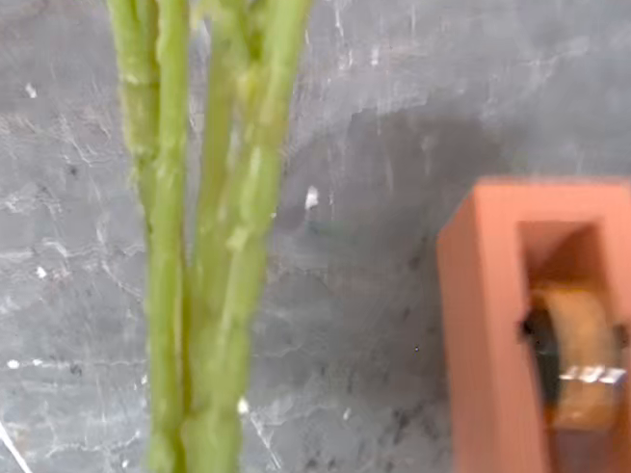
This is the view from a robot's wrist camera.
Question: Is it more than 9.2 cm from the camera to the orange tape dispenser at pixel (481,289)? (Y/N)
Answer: Y

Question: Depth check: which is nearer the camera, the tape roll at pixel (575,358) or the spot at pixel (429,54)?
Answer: the tape roll at pixel (575,358)

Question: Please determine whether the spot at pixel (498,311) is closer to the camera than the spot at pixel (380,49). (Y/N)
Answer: Y

